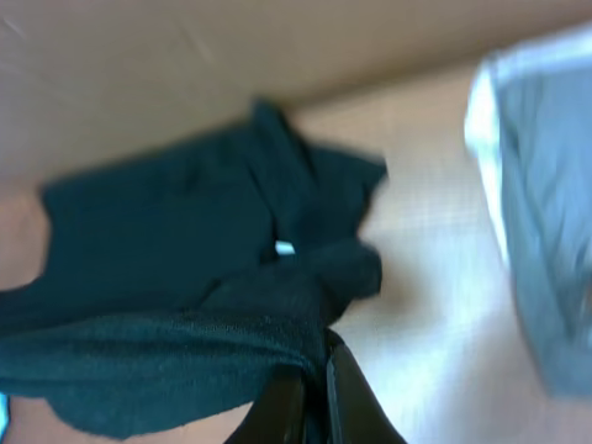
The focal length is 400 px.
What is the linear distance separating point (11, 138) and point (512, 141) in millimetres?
542

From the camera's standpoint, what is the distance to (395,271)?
401 millimetres

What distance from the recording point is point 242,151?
49.7 cm

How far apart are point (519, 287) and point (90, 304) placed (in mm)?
510

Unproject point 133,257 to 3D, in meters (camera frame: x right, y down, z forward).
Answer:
(-0.211, 0.046, 0.534)

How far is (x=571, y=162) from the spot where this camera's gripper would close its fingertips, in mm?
272

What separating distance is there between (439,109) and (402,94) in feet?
0.150

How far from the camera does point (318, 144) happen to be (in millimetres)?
465

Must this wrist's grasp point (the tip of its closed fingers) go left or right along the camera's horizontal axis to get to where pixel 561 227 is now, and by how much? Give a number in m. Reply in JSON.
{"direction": "right", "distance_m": 0.185}

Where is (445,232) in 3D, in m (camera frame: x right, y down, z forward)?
(0.149, 0.010, 0.389)

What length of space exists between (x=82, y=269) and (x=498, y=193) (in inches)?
21.03

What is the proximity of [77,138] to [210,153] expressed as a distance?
16.2cm

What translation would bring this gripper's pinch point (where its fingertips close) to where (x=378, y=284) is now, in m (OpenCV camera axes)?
(0.078, 0.028, 0.302)

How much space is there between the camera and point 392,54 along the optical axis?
1.347 feet

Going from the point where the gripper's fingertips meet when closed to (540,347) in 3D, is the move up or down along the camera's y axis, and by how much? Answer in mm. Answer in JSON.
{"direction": "down", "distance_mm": 66}

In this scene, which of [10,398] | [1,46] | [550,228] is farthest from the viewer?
[10,398]

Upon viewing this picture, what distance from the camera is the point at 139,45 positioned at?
1.177ft

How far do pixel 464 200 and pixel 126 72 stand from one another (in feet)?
1.157

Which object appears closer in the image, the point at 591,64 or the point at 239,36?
the point at 591,64

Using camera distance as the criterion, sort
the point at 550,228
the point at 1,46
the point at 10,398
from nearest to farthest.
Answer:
the point at 550,228, the point at 1,46, the point at 10,398

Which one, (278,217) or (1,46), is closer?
(1,46)

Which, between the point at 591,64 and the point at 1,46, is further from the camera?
the point at 1,46

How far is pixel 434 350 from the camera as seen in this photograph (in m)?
0.370

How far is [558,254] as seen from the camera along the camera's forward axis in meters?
0.280

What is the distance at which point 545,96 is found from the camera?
291 millimetres

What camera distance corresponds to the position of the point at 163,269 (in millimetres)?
507

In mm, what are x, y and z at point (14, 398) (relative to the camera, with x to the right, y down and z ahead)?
(-391, 246, 572)
